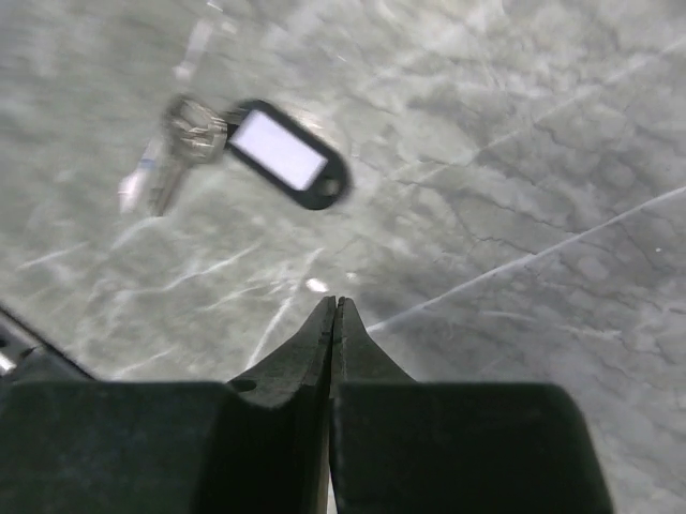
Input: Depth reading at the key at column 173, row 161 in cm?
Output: Roughly 16.5 cm.
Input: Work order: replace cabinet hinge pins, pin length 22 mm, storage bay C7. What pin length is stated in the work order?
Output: 22 mm
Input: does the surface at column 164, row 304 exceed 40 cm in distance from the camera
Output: No.
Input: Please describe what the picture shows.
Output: The picture shows a metal key attached to a black tag with a white label, lying on a grey marble-patterned surface, with dark gripper fingers at the bottom edge and part of a dark object at the lower left.
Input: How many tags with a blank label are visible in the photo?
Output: There is one tag with a blank label.
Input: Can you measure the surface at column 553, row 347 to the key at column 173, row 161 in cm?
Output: Roughly 16.0 cm.
